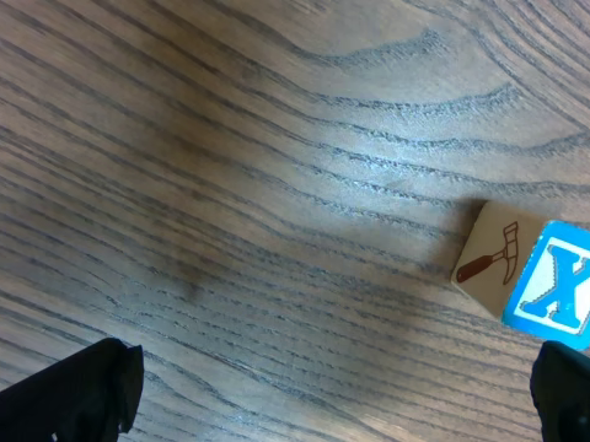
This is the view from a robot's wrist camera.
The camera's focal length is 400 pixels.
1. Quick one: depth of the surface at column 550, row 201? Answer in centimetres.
12.9
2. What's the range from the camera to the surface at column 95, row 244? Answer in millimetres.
123
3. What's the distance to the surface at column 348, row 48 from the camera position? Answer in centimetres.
11.6
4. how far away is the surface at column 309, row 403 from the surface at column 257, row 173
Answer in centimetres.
8.1
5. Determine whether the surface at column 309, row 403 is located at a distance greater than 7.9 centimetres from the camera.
yep
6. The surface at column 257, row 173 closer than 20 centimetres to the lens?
yep
